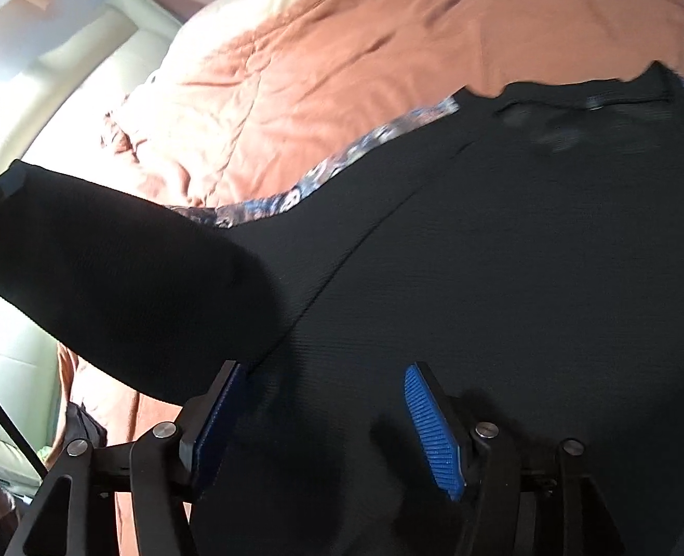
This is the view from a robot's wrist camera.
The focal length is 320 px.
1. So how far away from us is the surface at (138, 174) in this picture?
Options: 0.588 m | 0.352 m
0.588 m
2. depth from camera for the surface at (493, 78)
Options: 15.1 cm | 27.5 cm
27.5 cm
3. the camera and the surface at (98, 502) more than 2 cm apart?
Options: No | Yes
Yes
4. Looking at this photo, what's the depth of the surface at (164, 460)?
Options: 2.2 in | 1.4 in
2.2 in
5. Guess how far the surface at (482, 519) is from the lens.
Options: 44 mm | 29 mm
44 mm
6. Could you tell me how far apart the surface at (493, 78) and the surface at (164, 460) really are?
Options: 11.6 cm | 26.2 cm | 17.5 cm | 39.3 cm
39.3 cm
